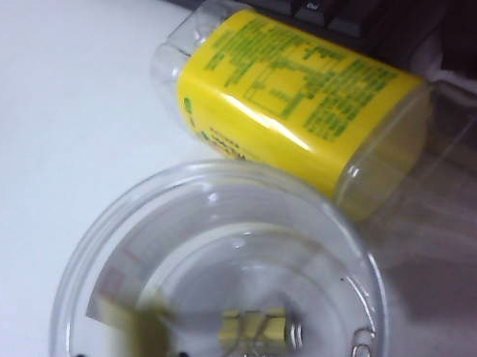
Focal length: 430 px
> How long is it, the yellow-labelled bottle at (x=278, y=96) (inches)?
4.6 in
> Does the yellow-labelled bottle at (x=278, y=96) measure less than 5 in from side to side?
Yep
